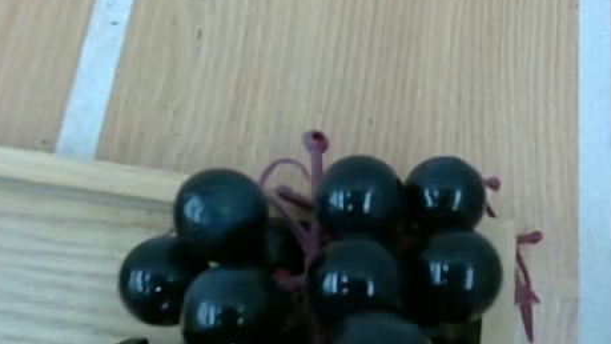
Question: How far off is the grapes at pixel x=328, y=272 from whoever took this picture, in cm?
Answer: about 9.6cm

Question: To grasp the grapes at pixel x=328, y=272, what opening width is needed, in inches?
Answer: about 0.7in

